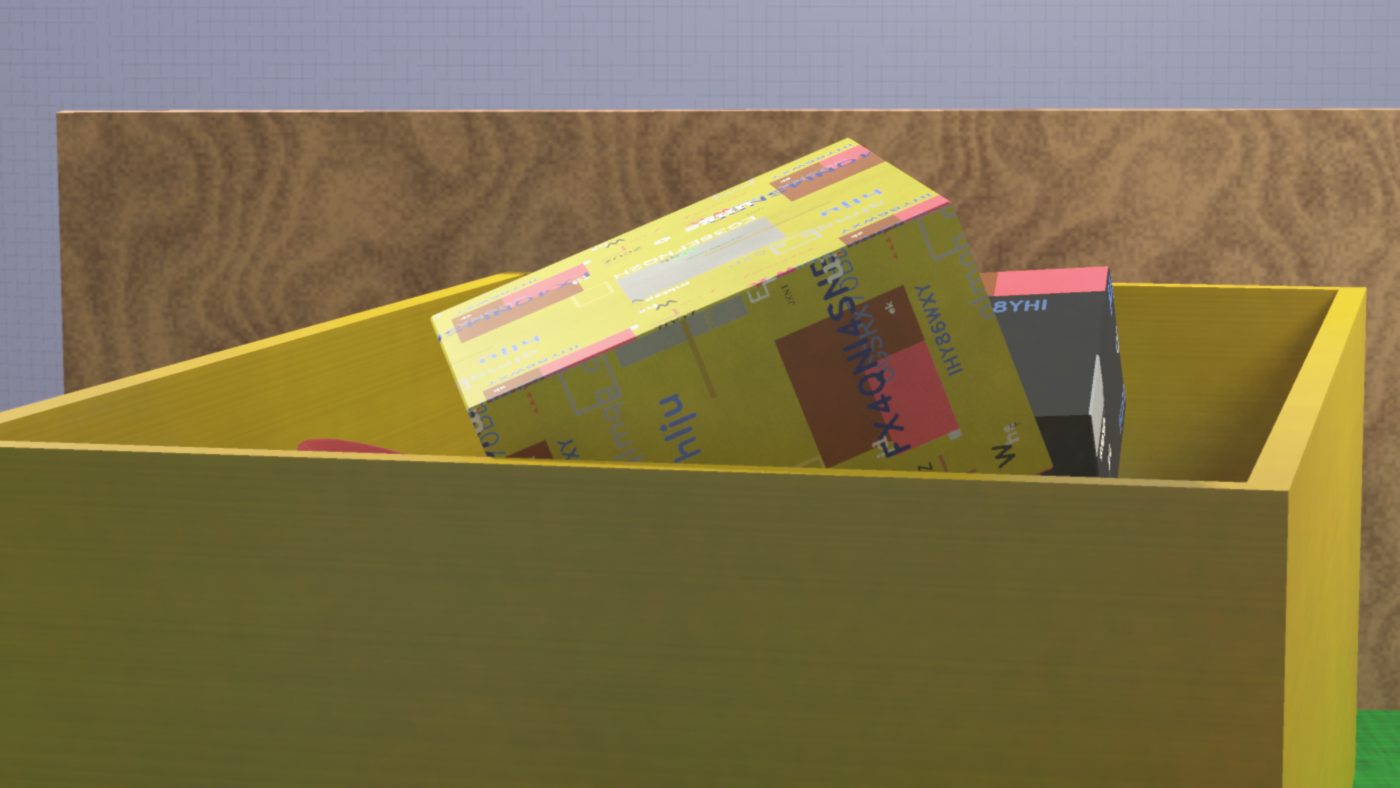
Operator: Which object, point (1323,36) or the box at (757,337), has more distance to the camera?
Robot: Point (1323,36).
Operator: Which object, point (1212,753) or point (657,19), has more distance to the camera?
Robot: Point (657,19).
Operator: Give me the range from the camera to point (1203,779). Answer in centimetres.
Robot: 82.5 cm.
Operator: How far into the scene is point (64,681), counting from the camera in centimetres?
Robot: 90.2 cm.
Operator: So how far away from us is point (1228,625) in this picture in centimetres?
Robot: 81.8 cm.
